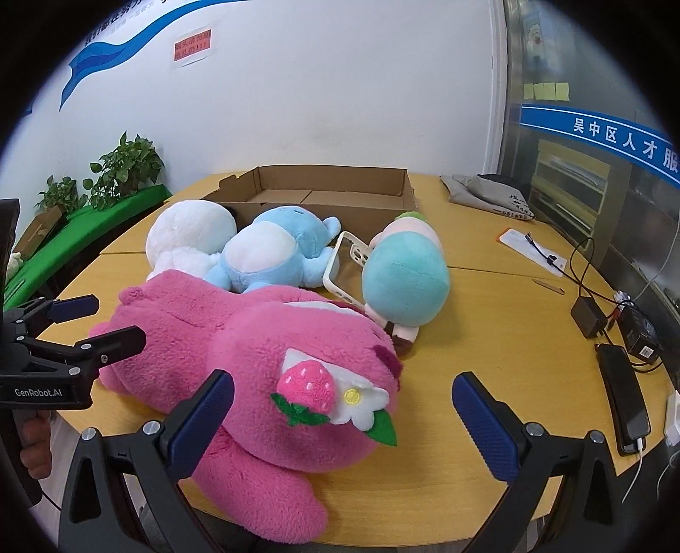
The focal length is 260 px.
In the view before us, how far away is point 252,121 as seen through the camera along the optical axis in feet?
3.136

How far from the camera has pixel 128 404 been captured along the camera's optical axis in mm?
205

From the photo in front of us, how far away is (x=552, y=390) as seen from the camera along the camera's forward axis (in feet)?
0.747

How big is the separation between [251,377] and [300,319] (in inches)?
1.84

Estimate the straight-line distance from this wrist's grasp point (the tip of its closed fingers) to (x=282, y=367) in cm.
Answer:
3.2

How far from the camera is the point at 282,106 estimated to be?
35.92 inches

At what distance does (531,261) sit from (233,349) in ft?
1.942

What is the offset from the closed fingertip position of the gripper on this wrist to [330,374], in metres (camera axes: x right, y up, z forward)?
(-0.006, -0.001, -0.011)

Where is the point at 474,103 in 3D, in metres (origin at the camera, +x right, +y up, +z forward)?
(0.583, 0.834, 0.811)

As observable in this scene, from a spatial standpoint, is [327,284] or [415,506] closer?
[415,506]

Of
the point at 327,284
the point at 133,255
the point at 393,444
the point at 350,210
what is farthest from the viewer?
the point at 133,255

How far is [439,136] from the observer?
93.7 centimetres

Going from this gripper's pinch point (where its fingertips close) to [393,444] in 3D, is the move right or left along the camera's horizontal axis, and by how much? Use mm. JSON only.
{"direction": "right", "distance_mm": 24}

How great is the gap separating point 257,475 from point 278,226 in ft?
0.909

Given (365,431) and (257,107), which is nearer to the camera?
(365,431)

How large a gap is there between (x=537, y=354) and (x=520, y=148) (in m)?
1.072

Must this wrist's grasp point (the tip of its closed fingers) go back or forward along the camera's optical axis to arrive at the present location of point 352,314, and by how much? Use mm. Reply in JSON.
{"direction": "forward", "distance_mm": 51}

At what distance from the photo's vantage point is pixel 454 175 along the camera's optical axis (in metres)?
0.953

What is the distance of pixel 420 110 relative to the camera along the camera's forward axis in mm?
877

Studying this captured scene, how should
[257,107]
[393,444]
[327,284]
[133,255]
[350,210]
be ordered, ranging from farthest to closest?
[257,107]
[133,255]
[350,210]
[327,284]
[393,444]

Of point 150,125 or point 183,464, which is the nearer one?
point 183,464

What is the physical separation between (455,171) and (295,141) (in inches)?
28.84

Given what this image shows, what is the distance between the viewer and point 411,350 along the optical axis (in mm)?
290

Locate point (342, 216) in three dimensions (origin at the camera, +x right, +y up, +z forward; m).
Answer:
(0.001, 0.126, 0.412)

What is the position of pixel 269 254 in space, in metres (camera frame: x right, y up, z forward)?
(-0.083, 0.046, 0.293)

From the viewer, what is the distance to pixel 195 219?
33.3cm

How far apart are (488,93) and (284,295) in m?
1.248
